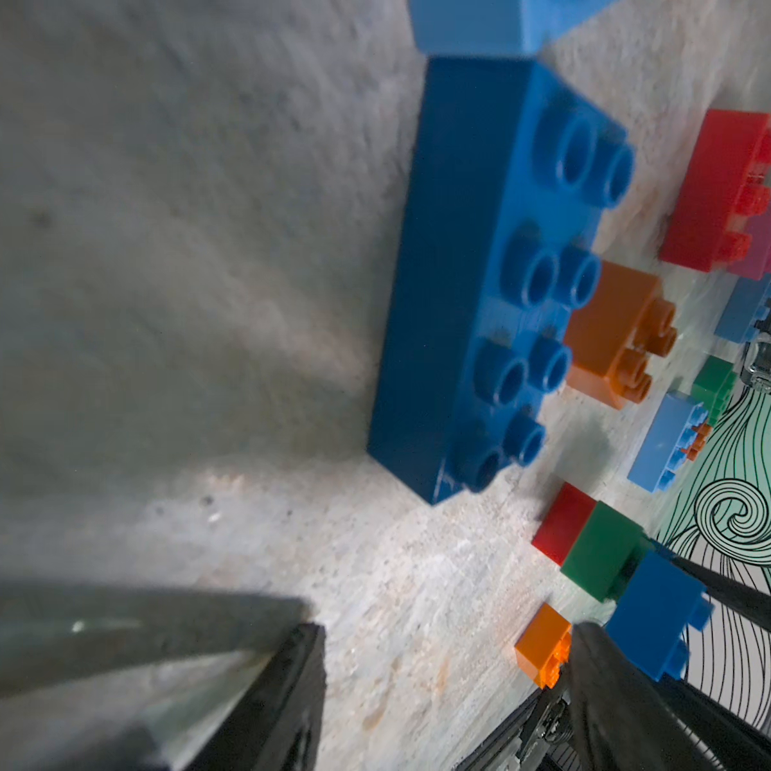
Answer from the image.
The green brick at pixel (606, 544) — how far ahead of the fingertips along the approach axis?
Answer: 6.8 centimetres.
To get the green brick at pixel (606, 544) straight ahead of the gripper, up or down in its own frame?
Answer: Down.
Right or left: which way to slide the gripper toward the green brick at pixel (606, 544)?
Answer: Right.
